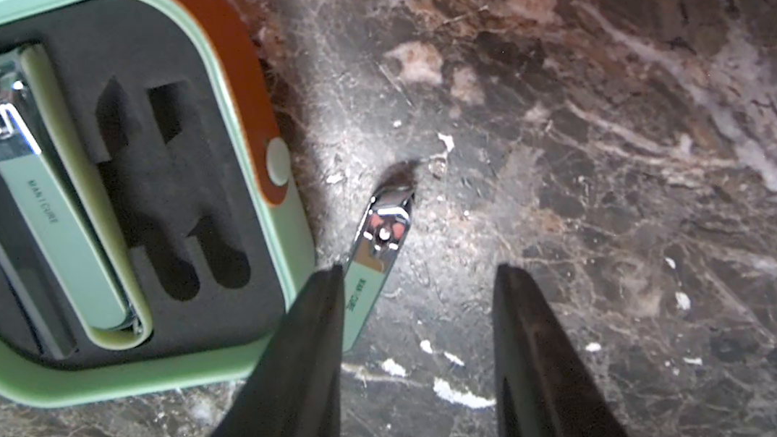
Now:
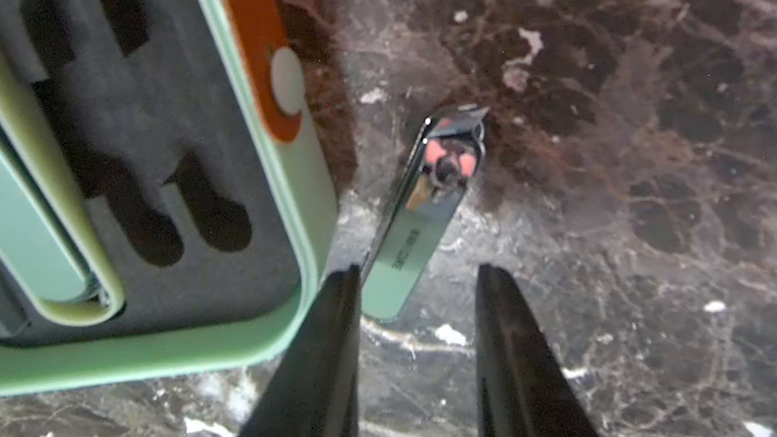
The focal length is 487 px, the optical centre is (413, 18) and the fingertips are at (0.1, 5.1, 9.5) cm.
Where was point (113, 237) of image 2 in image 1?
[147, 278]
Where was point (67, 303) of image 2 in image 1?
[110, 330]
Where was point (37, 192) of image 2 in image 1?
[97, 243]
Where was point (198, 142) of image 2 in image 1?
[213, 205]
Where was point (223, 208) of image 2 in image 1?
[230, 254]
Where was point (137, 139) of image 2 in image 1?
[168, 202]
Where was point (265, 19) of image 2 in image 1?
[263, 119]
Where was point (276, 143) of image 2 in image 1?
[269, 205]
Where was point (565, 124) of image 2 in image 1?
[473, 202]
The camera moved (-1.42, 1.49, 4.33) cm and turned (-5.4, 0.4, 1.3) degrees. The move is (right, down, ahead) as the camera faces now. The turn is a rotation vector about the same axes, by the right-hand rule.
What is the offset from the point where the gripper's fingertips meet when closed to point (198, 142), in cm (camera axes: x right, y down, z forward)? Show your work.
In image 1: (213, 205)
Lens distortion: small, but non-square pixels can throw off triangulation
Estimated depth: about 9.6 cm
Right of the camera = (x - centre x) * depth / focal length = (198 - 413) * 9.6 / 487 = -4.2 cm
Down from the camera = (y - centre y) * depth / focal length = (142 - 18) * 9.6 / 487 = 2.4 cm
Offset = (right, down, depth) - fingertips = (-4.2, 2.4, 9.6) - (0.1, 5.1, 9.5) = (-4.3, -2.7, 0.1) cm
Between the fingers? no
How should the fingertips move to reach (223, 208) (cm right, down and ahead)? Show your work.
In image 1: (230, 254)
Lens distortion: small, but non-square pixels can throw off triangulation
Estimated depth: about 10.1 cm
Right of the camera: about -3.9 cm
Down from the camera: about 3.7 cm
Offset = (right, down, depth) - fingertips = (-3.9, 3.7, 10.1) - (0.1, 5.1, 9.5) = (-4.0, -1.4, 0.6) cm
Between the fingers? maybe
